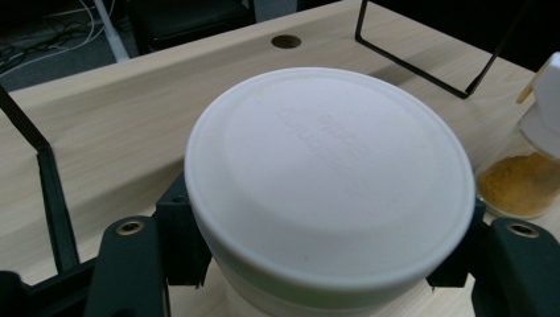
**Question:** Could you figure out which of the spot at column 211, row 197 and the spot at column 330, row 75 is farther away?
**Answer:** the spot at column 330, row 75

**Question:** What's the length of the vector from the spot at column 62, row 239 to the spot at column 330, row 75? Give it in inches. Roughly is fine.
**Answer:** 10 inches

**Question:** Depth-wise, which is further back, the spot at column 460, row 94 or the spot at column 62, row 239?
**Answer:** the spot at column 460, row 94

